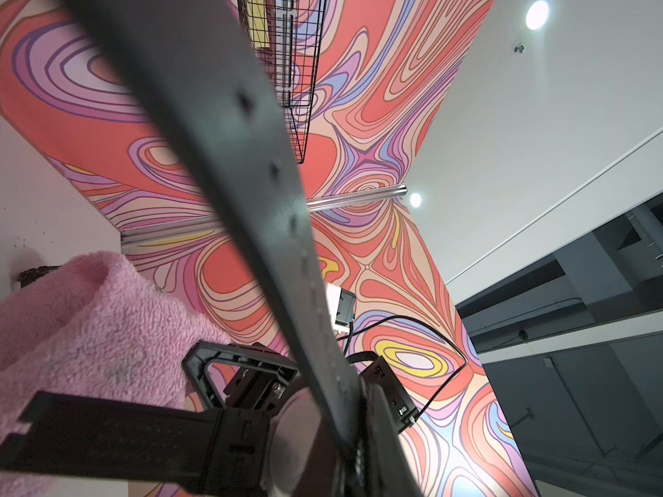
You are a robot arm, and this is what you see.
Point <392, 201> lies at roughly 108.3 cm from the camera.
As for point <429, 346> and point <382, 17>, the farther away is point <429, 346>.
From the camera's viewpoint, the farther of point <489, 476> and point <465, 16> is point <489, 476>.
